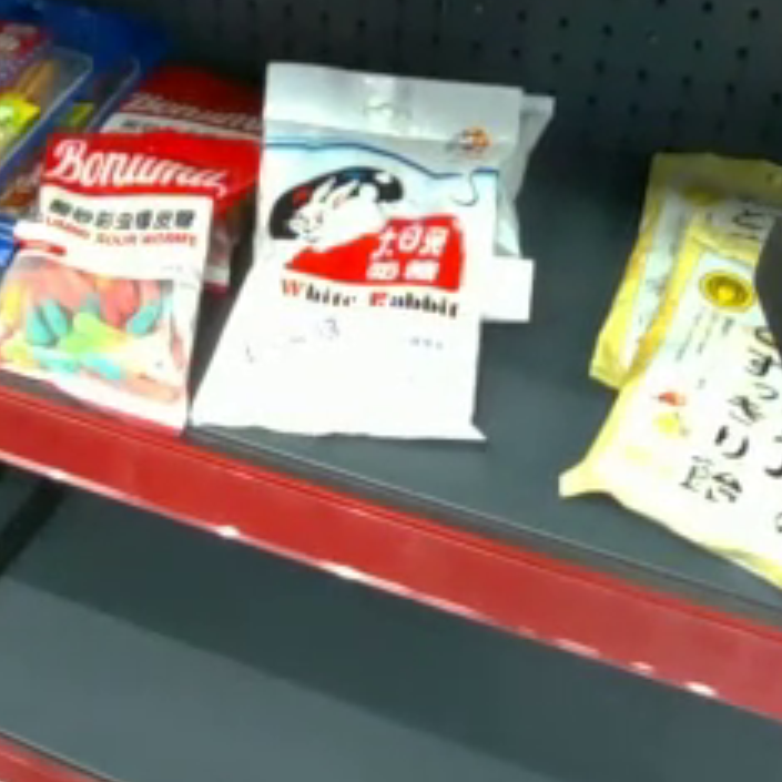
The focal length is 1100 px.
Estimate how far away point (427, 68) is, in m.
0.694
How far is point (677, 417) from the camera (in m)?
0.495
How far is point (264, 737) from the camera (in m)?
0.833
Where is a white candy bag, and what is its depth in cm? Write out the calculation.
Pixel: (334, 344)
Opposite edges: (258, 244), (486, 272)
Size in the image = sqrt((486 - 258)**2 + (272 - 244)**2) = 230 px
True size ~ 11.6 cm
Distance from the camera = focal length * true size / size in the image = 1100 * 11.6 / 230 = 55.5 cm
